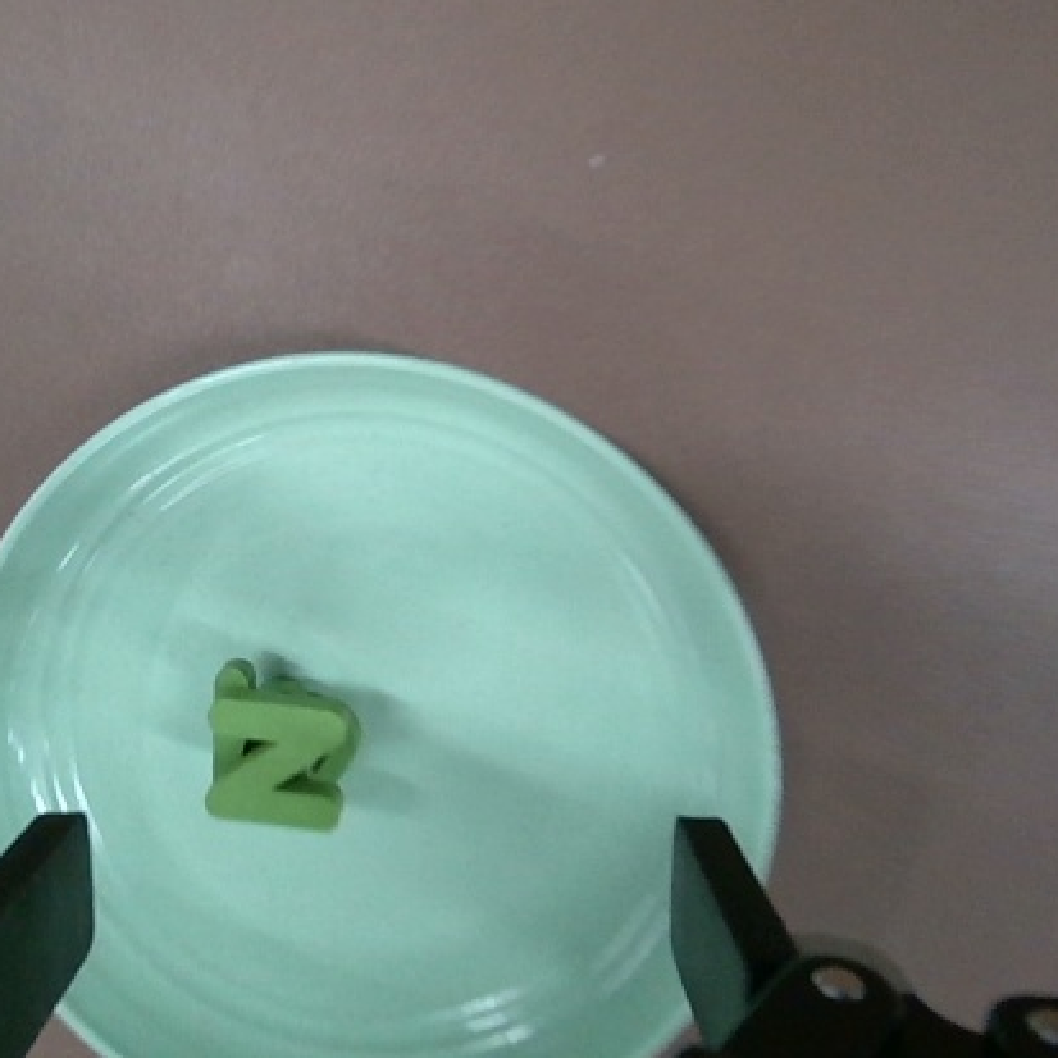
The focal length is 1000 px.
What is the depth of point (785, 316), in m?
0.242
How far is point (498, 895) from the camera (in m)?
0.260
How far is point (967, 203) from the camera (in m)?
0.235
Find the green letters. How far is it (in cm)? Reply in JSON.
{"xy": [285, 751], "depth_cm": 24.1}
